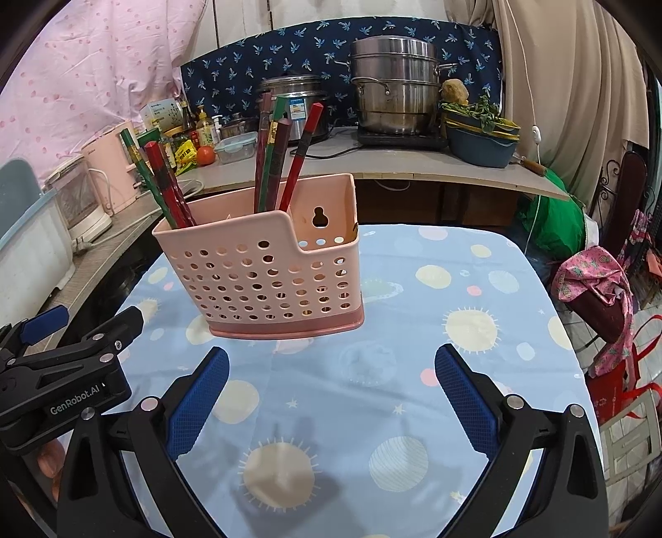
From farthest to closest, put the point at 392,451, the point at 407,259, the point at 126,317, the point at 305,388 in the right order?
the point at 407,259, the point at 305,388, the point at 392,451, the point at 126,317

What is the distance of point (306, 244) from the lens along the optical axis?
0.265 metres

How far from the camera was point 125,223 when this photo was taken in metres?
0.445

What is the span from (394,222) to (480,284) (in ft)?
1.574

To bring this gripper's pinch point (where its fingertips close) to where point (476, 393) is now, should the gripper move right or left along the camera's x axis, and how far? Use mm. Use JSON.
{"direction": "right", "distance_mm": 45}

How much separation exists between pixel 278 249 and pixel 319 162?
1.684 ft

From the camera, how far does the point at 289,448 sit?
0.590 feet

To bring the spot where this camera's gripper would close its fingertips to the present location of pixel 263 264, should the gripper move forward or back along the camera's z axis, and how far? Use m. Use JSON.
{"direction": "forward", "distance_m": 0.079}

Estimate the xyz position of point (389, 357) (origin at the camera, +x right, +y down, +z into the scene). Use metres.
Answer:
(0.055, 0.077, 0.238)

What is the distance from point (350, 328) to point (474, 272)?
0.192 metres

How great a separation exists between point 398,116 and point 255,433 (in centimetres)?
79.1

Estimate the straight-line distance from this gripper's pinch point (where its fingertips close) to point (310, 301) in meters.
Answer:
0.114

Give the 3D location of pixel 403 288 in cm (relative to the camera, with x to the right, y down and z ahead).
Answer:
(8.6, 1.3, 30.6)

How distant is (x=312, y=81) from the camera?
0.675 meters

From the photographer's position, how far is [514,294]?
276mm

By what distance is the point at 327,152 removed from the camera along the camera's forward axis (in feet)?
2.264

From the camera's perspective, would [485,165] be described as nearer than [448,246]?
No

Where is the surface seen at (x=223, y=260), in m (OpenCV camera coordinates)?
(-0.093, -0.015, 0.204)

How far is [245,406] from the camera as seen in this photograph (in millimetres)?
212

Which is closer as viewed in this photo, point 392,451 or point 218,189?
point 392,451

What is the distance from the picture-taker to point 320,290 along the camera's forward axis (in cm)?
23.5

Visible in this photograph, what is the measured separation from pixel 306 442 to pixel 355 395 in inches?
2.40

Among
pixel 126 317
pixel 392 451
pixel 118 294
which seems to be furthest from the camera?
pixel 118 294

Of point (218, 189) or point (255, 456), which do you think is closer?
point (255, 456)

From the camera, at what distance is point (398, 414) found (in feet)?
0.632

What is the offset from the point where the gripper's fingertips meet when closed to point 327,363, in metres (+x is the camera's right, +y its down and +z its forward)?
(-0.007, 0.047, 0.112)

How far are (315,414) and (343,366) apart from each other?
0.055 meters
